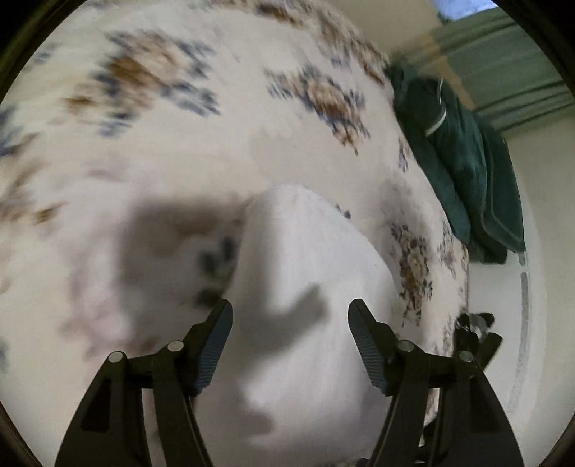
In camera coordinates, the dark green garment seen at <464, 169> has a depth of 50.9 cm.
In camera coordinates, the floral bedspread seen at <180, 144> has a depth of 18.4 cm.
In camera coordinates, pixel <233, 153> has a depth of 21.8 cm.
